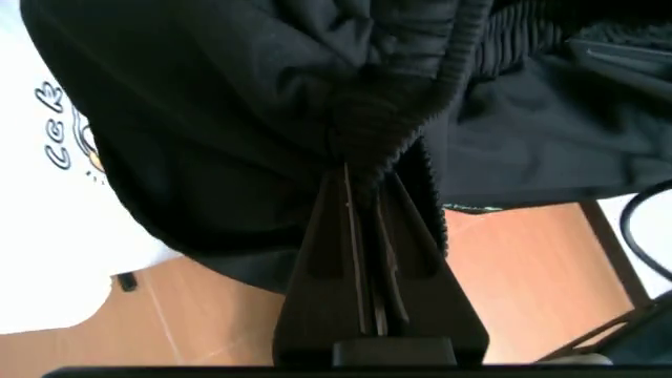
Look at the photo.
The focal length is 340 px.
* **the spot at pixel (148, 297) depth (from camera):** 1.32 m
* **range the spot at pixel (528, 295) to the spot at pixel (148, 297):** 1.49 m
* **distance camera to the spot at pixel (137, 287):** 1.32 m
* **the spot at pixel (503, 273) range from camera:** 1.35 m
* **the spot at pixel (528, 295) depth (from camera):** 1.35 m
